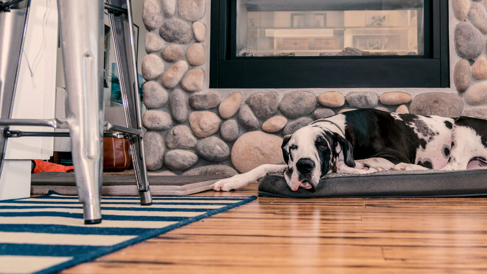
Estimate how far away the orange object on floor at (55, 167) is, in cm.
299.2
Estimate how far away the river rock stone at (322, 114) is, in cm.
269.5
